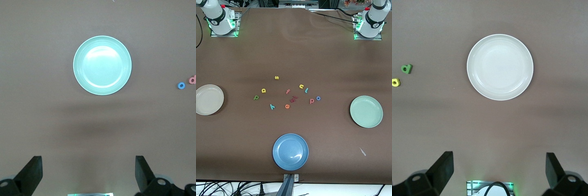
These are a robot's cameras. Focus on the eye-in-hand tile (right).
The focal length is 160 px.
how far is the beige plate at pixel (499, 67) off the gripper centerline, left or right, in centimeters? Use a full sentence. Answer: The lateral shift required before the jaws line up with the beige plate at pixel (499, 67) is 2 cm to the left.
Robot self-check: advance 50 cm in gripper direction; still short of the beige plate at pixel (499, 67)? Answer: no
